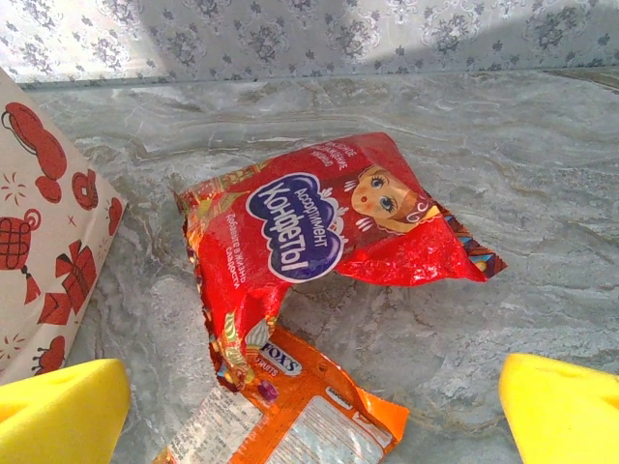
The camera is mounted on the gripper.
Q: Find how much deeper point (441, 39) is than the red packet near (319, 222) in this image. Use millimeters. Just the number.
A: 193
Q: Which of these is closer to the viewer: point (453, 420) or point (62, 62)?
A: point (453, 420)
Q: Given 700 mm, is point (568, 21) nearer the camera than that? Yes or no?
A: Yes
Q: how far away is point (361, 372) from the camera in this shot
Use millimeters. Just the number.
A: 291
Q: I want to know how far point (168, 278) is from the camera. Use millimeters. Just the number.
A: 359
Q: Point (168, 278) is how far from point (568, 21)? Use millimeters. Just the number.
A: 515
